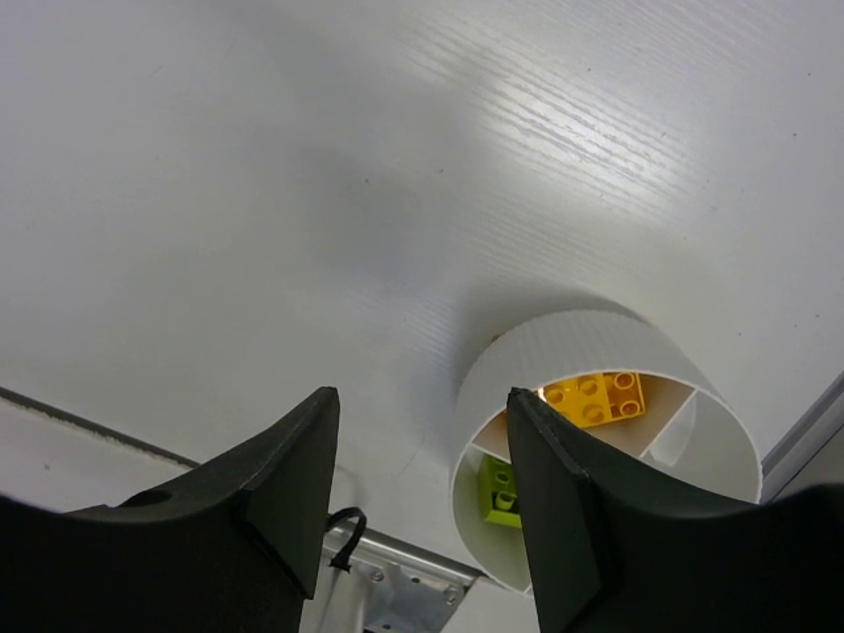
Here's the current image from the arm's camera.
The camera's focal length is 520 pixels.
Q1. Turn the image upside down: which of the metal bracket at (396, 580) or the yellow lego at (596, 396) would now appear lower?
A1. The yellow lego

Q2. Which direction, right or left from the camera's perspective, does the metal bracket at (396, 580) travel if someone pushes it directly away from the yellow lego at (596, 396)?
A2. Left

Q3. Which would a lidar pulse from the camera bounce back from later: the metal bracket at (396, 580) or the yellow lego at (596, 396)?
A3. The metal bracket

Q4. Where would you grab the yellow lego at (596, 396), its right or left side, to pull it in toward the middle of the image?
A4. Left

